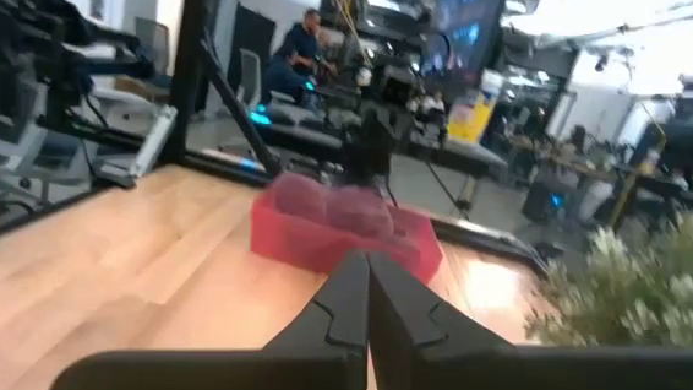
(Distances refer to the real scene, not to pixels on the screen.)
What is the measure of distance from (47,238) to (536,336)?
0.490m

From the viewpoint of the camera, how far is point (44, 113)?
0.752 m

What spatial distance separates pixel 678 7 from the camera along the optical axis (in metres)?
4.367

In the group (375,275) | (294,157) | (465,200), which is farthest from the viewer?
(465,200)

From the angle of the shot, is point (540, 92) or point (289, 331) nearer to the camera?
point (289, 331)

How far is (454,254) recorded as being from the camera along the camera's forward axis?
73.2 centimetres

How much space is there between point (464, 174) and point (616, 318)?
867mm

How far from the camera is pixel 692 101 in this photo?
173.26 inches

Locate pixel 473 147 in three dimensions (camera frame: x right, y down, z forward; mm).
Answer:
(368, -137, 1175)

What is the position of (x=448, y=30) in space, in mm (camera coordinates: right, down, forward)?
(318, -514, 1258)

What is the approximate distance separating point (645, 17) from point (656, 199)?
198.2cm

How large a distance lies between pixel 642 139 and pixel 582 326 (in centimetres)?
538.7

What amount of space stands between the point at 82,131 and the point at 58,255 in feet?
1.565

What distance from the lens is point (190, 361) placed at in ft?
0.110

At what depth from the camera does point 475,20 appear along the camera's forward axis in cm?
105.9

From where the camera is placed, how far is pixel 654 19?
4.453 metres

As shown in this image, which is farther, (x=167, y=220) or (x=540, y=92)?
(x=540, y=92)

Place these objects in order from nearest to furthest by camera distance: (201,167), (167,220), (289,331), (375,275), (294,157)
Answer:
(289,331) < (375,275) < (167,220) < (201,167) < (294,157)

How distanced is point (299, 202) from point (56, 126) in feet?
1.890

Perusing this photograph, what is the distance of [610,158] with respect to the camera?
4713 mm

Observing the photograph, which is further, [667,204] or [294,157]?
[667,204]

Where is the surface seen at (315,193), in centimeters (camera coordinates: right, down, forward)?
(-4.5, -0.2, 56.9)

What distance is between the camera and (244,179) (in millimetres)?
778
